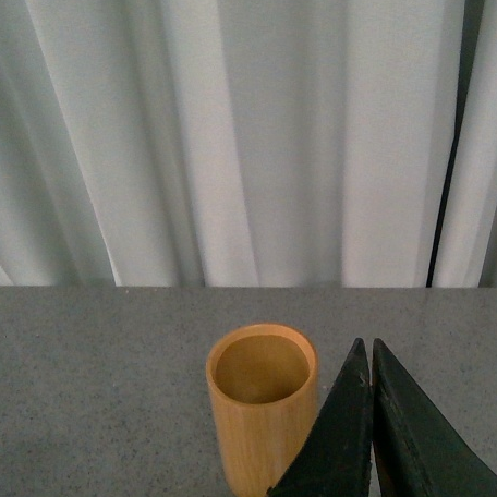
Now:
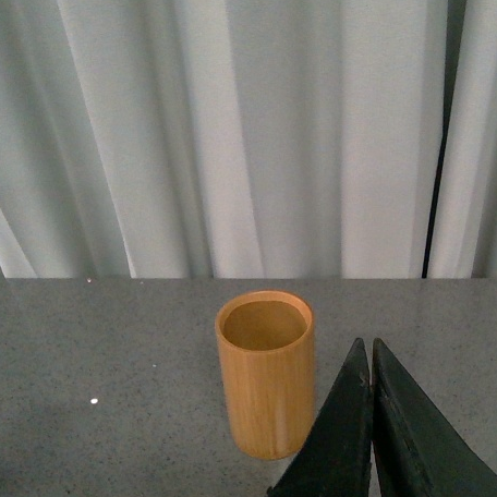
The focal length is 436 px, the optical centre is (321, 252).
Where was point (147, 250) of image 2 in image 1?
[132, 257]
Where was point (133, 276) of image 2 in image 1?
[118, 284]
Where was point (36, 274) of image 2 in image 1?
[12, 281]
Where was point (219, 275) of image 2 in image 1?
[211, 283]
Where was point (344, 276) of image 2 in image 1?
[345, 285]
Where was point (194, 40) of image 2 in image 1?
[180, 30]
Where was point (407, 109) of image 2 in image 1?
[417, 110]
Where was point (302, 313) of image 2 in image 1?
[304, 351]
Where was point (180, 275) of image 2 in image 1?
[168, 283]
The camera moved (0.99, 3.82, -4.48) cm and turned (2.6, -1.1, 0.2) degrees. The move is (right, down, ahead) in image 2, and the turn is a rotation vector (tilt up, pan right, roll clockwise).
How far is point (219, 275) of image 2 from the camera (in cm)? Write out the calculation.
Same point in image 1: (211, 283)
Lens distortion: small
Corrected for the turn = (211, 283) rotated by (-2.6, 1.1, -0.2) degrees = (220, 303)
Disparity in y = 303 − 275 = 28 px
Pixels from centre = 303 − 252 = 51 px
Depth = (focal length × move down − pixels from centre × move ahead) / disparity = (436 × 3.82 − 51 × (-4.48)) / 28 = (1665.52 − (-228.48)) / 28 = 1894 / 28 = 67.6 cm
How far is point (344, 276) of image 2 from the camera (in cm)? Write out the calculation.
Same point in image 1: (345, 285)
Lens distortion: small
Corrected for the turn = (345, 285) rotated by (-2.6, 1.1, -0.2) degrees = (354, 305)
Disparity in y = 305 − 276 = 29 px
Pixels from centre = 305 − 252 = 53 px
Depth = (focal length × move down − pixels from centre × move ahead) / disparity = (436 × 3.82 − 53 × (-4.48)) / 29 = (1665.52 − (-237.44)) / 29 = 1902.96 / 29 = 65.6 cm
